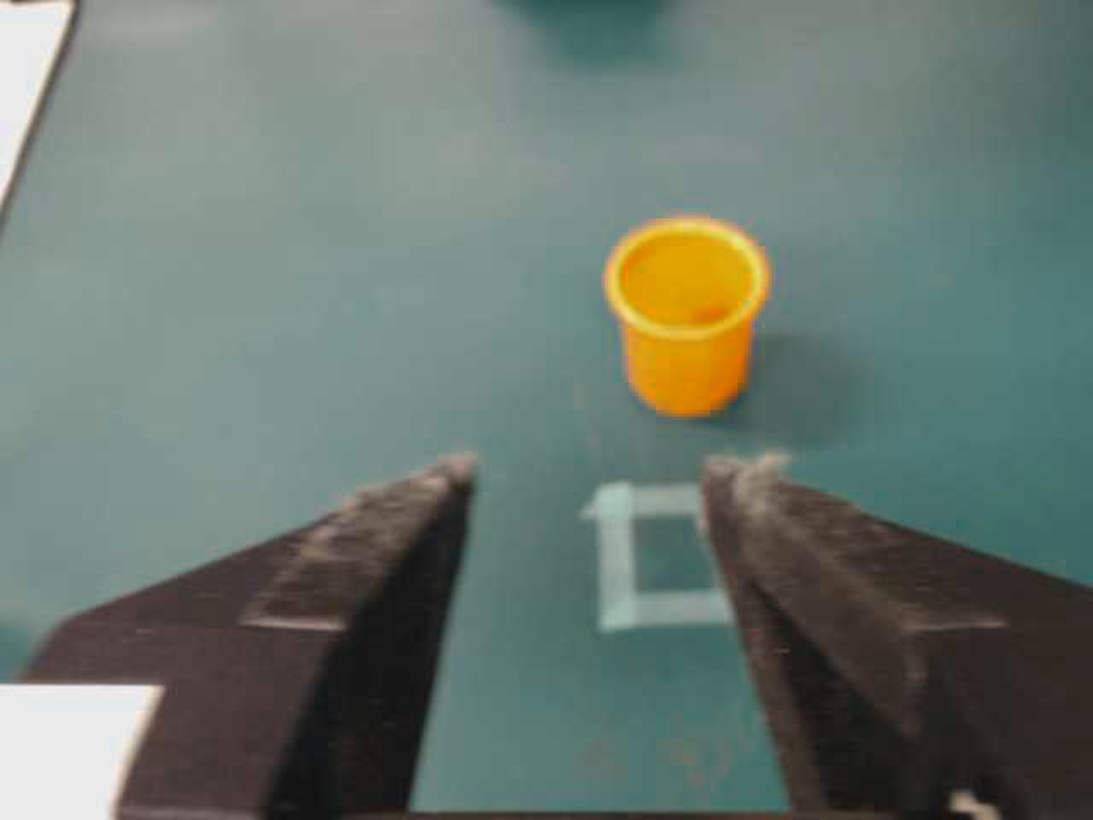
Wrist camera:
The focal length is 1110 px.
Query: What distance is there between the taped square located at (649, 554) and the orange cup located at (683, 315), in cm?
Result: 10.2 centimetres.
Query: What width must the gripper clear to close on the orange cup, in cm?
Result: 5.6 centimetres.
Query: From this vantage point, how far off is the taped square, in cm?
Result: 40.8 centimetres.
